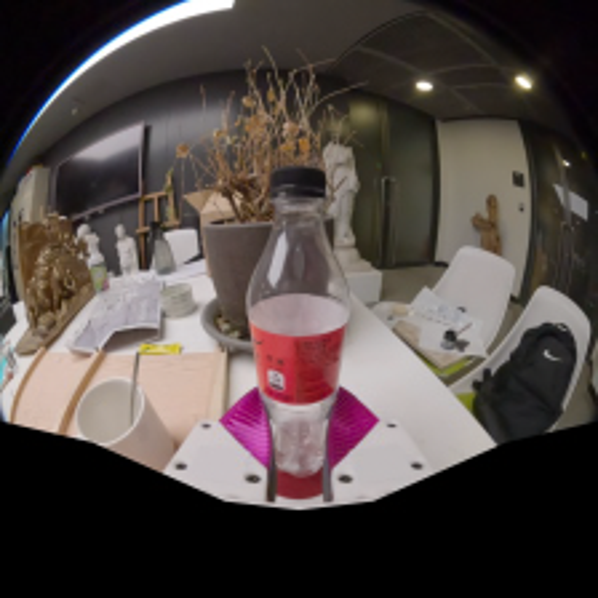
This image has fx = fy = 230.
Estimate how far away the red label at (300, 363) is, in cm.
10.8
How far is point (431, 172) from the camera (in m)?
2.712
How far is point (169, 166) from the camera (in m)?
1.785
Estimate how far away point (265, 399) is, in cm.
11.5
